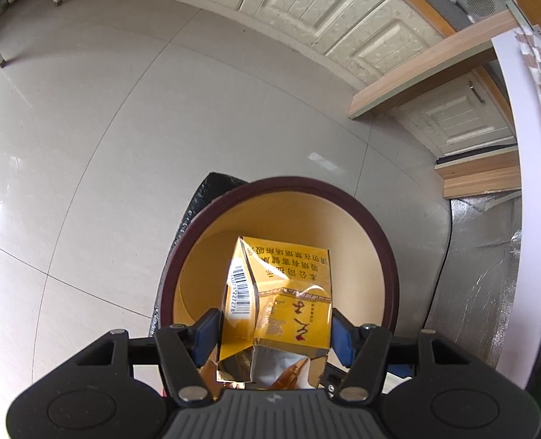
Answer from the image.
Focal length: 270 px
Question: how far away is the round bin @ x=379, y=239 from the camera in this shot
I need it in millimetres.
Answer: about 277 mm

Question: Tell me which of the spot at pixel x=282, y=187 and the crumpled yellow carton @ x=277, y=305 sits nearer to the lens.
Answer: the crumpled yellow carton @ x=277, y=305

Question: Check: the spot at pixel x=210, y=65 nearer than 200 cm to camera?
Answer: yes

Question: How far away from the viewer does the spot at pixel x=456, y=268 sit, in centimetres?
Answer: about 96.2 cm

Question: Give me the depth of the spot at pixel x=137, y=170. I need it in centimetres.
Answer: about 64.9 cm

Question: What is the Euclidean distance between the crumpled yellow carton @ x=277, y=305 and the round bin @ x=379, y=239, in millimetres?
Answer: about 190 mm

